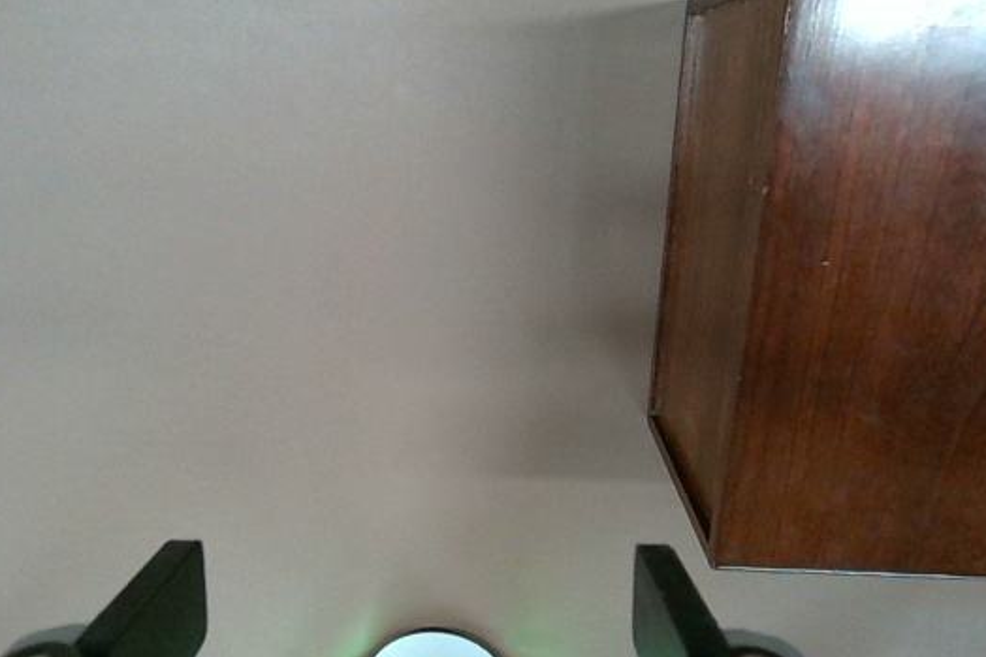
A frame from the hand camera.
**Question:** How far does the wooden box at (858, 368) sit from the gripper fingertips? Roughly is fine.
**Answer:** Distance from the claw tips to the wooden box at (858, 368) is estimated at 13 in.

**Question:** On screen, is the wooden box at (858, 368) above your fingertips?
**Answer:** Yes.

